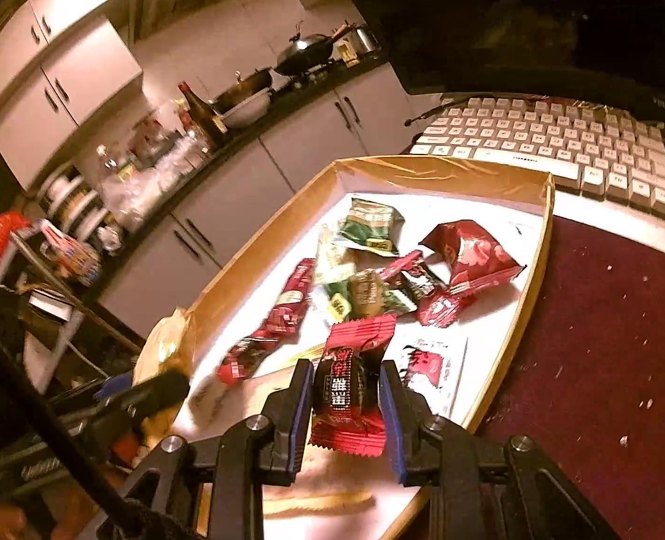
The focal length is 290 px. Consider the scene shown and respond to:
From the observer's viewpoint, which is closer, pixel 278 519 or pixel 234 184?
pixel 278 519

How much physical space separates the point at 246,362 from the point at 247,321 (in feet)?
0.18

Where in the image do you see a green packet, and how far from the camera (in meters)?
[371, 225], 0.227 meters

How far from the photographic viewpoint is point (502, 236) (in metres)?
0.19

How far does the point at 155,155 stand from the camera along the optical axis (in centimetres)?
99.0

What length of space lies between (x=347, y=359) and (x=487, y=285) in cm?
9.5

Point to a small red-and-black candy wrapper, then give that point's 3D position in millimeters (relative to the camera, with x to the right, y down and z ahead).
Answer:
(349, 389), at (6, 46, 105)

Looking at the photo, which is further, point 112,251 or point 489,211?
point 112,251

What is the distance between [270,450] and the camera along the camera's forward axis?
0.220 feet

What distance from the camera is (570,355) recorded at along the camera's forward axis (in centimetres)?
11.4

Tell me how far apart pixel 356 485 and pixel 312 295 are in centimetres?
12.1

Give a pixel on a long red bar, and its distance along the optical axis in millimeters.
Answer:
(286,314), 218 millimeters

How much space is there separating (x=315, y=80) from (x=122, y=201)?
0.89 m

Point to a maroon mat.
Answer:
[608, 352]

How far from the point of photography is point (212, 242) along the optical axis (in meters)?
0.90

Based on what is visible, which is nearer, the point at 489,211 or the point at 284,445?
the point at 284,445

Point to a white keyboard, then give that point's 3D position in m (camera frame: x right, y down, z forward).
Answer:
[561, 145], at (0.204, -0.120, 0.184)

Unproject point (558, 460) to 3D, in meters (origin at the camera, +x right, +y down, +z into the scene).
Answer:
(0.107, 0.088, 0.083)

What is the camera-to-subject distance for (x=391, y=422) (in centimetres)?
7.9

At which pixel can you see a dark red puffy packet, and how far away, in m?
(472, 255), 0.152 m

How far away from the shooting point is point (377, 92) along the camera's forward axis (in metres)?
1.09

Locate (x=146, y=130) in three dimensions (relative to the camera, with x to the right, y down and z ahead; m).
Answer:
(-0.822, -0.630, 0.978)

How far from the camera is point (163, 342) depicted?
14.2 cm
